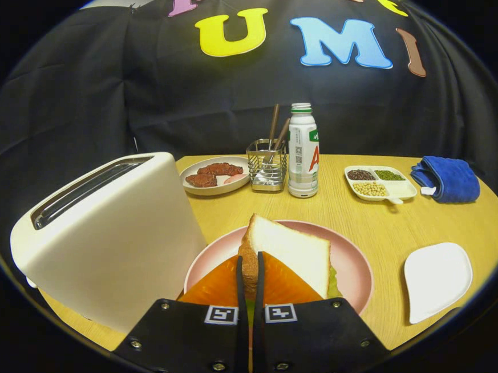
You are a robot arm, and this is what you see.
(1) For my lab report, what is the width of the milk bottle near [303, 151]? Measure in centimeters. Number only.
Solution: 5.8
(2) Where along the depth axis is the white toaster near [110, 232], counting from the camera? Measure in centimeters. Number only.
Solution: 11.3
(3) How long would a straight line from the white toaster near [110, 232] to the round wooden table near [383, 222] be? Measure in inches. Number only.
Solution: 15.1
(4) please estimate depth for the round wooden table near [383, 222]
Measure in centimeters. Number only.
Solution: 26.8
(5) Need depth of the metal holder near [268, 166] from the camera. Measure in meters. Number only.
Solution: 0.411
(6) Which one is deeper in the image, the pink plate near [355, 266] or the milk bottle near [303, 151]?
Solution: milk bottle
